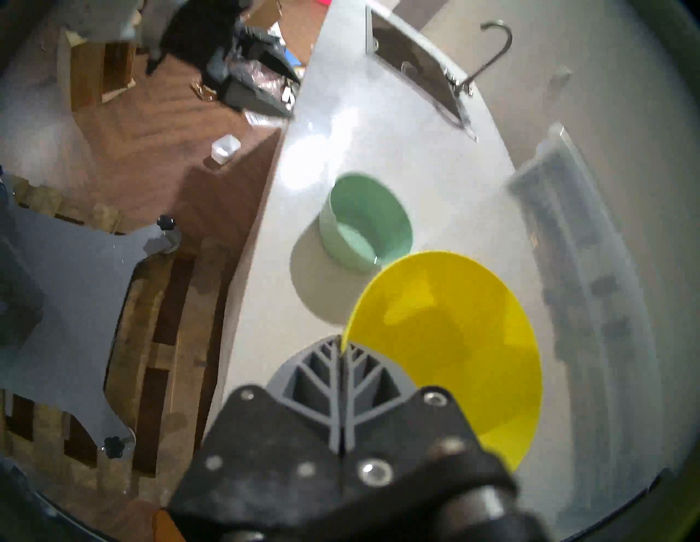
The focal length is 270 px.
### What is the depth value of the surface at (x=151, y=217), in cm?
Roughly 97.9 centimetres.

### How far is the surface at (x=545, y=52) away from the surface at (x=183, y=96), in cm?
Roughly 200.3 centimetres.

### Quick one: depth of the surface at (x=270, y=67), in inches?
Roughly 12.8 inches.

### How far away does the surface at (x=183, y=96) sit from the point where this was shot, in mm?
Roughly 1266 millimetres.

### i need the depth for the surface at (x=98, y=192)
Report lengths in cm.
Roughly 88.4 centimetres.

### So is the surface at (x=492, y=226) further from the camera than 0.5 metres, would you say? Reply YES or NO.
NO.

